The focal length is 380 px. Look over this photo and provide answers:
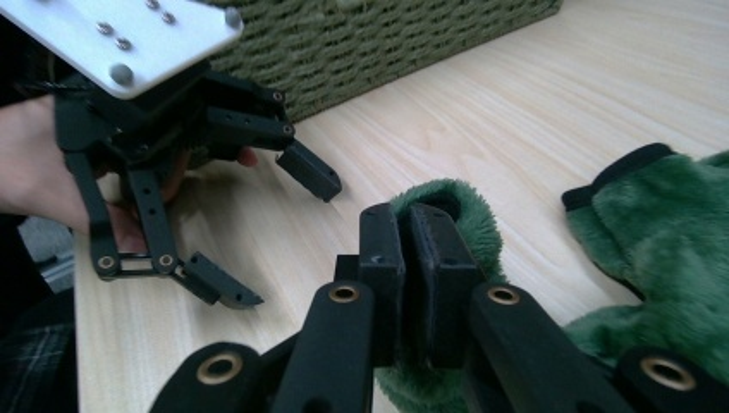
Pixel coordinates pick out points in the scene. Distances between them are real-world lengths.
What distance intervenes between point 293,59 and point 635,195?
0.223 metres

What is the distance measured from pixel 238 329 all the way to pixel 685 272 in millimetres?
194

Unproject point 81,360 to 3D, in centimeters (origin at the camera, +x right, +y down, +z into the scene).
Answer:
(-14.8, 8.1, 19.4)

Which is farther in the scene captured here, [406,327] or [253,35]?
[253,35]

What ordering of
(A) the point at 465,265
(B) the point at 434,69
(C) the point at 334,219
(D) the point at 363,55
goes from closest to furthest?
1. (A) the point at 465,265
2. (C) the point at 334,219
3. (D) the point at 363,55
4. (B) the point at 434,69

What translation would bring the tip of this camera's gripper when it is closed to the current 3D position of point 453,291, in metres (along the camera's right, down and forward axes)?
(0.009, 0.010, -0.039)

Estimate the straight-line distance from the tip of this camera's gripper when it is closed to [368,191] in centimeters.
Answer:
13.0

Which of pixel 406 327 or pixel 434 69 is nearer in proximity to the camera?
pixel 406 327

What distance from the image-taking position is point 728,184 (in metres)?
0.157

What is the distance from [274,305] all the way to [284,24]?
182mm

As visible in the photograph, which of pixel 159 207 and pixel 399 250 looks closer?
pixel 399 250

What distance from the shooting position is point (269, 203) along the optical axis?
249 millimetres

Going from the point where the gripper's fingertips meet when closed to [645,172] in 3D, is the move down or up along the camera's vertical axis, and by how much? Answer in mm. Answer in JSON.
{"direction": "up", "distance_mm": 22}

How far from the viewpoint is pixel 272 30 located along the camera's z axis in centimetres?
24.8

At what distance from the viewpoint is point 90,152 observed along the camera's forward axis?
0.547ft

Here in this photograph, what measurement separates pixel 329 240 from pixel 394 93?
151mm

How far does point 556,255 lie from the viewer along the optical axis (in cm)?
19.2

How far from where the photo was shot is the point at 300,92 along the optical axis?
11.20 inches

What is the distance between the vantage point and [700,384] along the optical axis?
0.167ft

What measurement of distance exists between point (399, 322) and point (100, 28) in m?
0.144

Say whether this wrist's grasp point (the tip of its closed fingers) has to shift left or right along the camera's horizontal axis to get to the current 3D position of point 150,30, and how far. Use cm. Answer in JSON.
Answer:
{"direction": "left", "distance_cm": 8.9}

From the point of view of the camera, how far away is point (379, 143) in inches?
10.70

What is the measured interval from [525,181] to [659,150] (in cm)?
6.9

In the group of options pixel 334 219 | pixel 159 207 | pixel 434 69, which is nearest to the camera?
pixel 159 207

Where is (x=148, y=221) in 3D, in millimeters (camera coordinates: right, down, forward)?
(-97, 7, 168)

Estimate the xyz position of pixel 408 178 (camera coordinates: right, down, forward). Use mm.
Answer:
(29, -18, 245)

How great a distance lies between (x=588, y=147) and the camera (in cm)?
23.9
